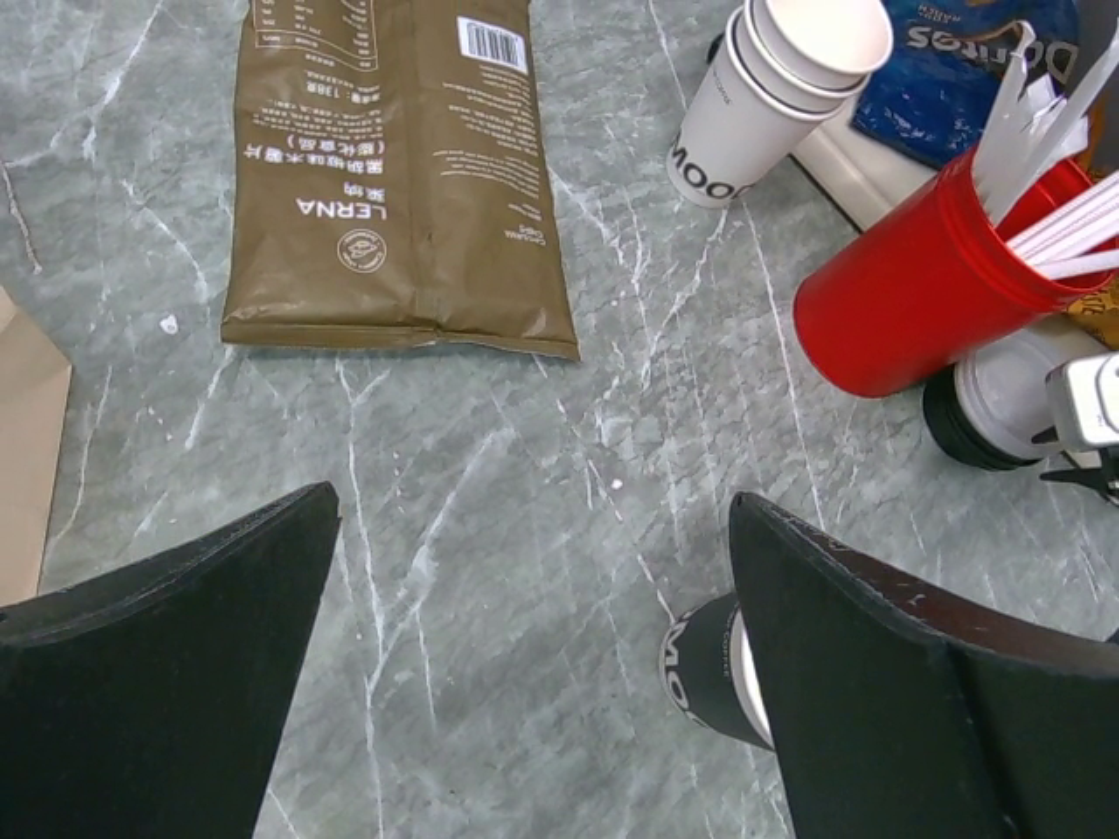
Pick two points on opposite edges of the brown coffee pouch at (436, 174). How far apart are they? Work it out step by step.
Real size ≈ 18.1 cm
Edge pixels: (238, 166), (546, 179)
Size in the image = √((546 − 238)² + (179 − 166)²) = 308 px
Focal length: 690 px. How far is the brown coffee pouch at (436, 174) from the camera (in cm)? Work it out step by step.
Distance from the camera = focal length × real size / size in the image = 690 × 18.1 / 308 = 40.5 cm
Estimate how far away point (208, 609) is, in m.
0.096
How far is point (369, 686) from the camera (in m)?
0.330
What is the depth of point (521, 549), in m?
0.375
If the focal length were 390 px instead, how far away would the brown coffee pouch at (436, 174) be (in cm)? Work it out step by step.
Distance from the camera = focal length × real size / size in the image = 390 × 18.1 / 308 = 22.9 cm
